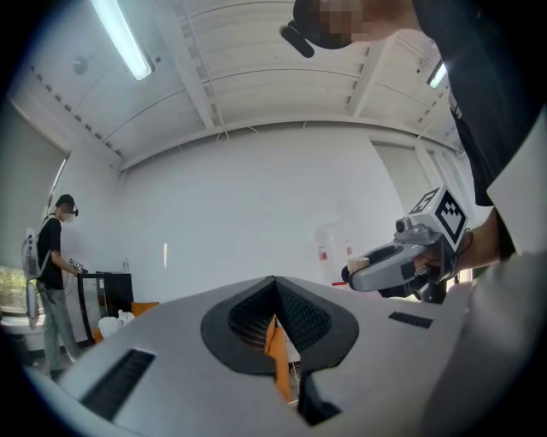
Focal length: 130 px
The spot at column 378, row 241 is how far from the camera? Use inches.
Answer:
Its depth is about 45.3 in.
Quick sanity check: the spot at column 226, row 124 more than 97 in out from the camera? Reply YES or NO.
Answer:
NO
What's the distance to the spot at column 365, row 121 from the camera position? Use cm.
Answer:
It's roughly 144.7 cm from the lens.
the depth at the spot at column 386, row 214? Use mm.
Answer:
The spot at column 386, row 214 sits about 1224 mm away.
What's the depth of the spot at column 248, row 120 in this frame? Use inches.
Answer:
Somewhere near 54.7 in.
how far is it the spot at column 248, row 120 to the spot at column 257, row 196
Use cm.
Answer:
The distance is about 102.3 cm.
